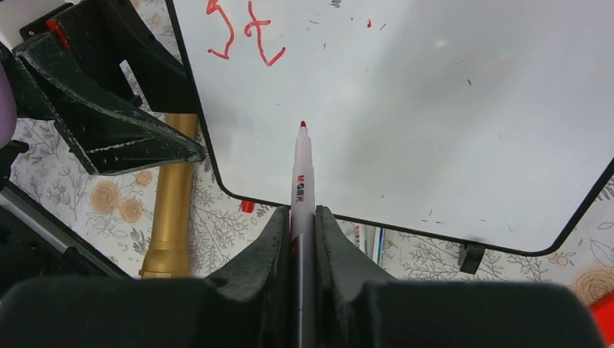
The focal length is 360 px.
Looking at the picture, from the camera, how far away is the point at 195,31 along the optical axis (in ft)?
0.818

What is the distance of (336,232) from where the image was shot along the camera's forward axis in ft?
0.370

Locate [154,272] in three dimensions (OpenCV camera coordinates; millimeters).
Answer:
(-146, 94, 342)

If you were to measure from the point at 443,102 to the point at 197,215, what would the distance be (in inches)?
10.94

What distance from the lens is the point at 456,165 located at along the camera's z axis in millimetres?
260

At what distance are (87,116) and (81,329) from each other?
25.4 cm

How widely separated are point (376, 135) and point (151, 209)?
0.903 ft

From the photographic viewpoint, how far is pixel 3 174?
0.965 ft

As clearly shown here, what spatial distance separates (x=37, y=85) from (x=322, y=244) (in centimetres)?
21.3

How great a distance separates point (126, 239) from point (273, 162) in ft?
0.713

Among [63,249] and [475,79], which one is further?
[63,249]

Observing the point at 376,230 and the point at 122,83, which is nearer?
the point at 122,83

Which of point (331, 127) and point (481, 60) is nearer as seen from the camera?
point (481, 60)

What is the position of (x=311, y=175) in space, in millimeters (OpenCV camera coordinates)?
(2, 1, 160)

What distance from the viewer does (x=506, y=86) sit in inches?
8.33

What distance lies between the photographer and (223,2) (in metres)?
0.230

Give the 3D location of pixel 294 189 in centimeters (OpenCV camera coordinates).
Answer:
(-0.5, 0.7, 15.3)

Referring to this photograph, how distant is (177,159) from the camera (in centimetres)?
26.3

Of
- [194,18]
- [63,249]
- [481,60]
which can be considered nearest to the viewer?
[481,60]

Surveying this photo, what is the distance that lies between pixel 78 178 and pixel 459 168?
423 mm

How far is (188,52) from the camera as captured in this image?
26.3 centimetres

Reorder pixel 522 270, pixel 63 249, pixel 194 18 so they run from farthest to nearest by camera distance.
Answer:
pixel 63 249 > pixel 522 270 > pixel 194 18

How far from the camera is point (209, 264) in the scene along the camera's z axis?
15.02 inches
